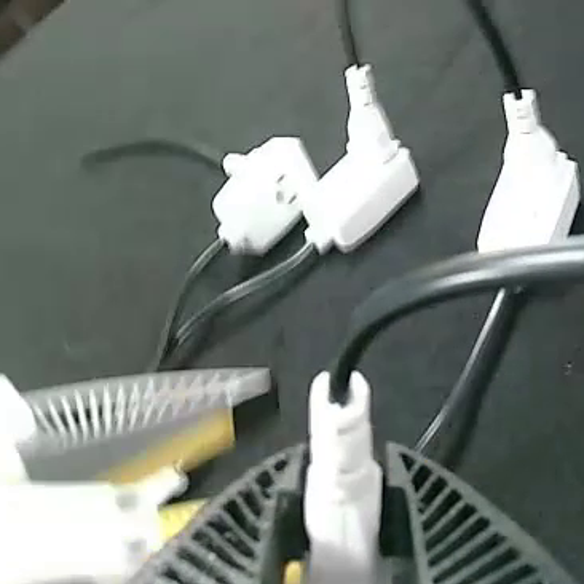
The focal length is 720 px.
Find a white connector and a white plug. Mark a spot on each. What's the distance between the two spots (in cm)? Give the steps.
White connector: pixel (347, 575), depth ≈ 12.2 cm
White plug: pixel (535, 198), depth ≈ 27.8 cm
Offset in the image plane ≈ 11.8 cm
Depth offset = 27.8 - 12.2 = 15.6 cm
Total distance = √(offset in the image plane² + depth offset²) = √(11.8² + 15.6²) = 19.6 cm
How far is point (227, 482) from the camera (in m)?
0.278
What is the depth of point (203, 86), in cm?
45.1
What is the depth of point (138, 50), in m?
0.509
